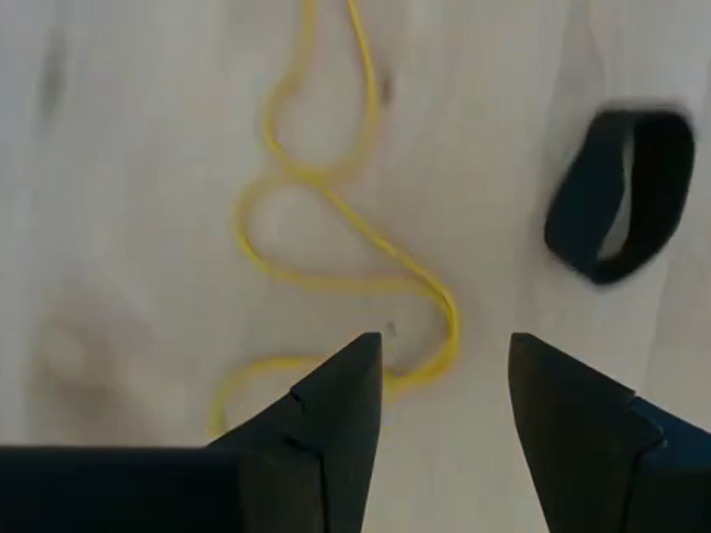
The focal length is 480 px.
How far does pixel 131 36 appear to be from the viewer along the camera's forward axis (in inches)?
5.28

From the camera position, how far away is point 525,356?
91 mm

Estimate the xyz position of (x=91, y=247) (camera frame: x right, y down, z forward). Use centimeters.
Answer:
(-7.4, -0.5, 14.1)

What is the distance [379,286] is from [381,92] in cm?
5.6

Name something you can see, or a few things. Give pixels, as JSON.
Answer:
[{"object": "long yellow rubber band", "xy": [351, 253]}]

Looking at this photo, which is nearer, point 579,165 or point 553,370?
point 553,370

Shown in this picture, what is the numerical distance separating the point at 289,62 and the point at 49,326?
10.1cm

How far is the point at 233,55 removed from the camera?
13.5cm

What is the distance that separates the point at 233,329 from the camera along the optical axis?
0.474 ft

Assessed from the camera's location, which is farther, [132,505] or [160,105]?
[160,105]

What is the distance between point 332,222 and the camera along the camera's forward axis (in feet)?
0.462

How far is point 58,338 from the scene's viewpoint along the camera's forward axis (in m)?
0.144

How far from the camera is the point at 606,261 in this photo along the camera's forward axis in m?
0.126

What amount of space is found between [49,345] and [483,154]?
0.449 feet

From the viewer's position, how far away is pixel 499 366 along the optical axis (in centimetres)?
14.7

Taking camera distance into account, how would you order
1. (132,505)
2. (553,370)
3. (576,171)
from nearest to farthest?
(132,505), (553,370), (576,171)

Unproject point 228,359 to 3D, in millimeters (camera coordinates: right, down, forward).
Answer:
(-37, 27, 146)

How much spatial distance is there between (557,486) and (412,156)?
0.094 meters
